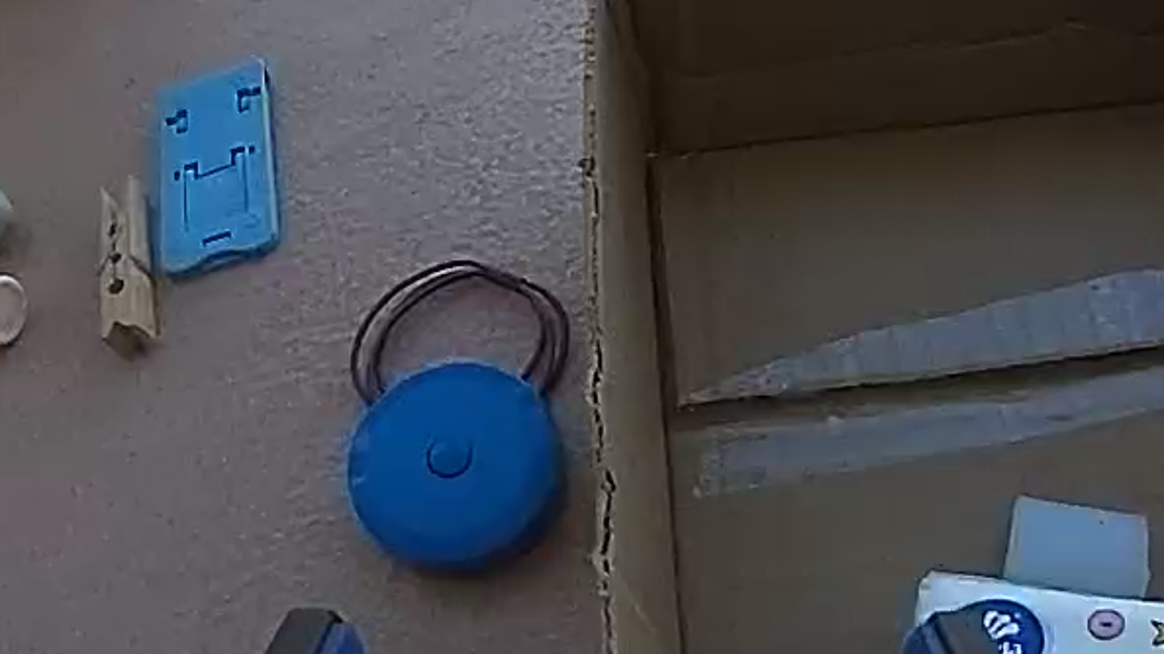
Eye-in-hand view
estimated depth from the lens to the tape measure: 27 cm
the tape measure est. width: 4 cm
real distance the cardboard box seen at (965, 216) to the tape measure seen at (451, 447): 14 cm
